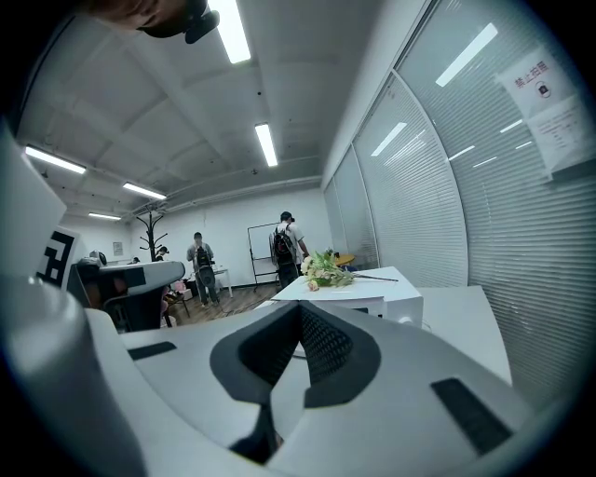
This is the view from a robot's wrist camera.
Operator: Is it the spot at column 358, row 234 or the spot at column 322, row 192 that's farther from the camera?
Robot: The spot at column 322, row 192
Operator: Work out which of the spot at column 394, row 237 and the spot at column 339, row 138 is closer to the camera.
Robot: The spot at column 394, row 237
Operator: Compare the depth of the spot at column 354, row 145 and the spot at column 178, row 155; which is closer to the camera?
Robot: The spot at column 354, row 145
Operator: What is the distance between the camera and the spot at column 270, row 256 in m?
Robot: Around 3.66 m
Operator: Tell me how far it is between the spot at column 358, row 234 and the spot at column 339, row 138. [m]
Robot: Around 1.50 m
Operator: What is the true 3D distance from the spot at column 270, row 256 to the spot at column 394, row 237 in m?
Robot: Around 3.02 m
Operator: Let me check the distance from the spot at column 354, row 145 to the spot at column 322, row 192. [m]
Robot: Around 2.27 m
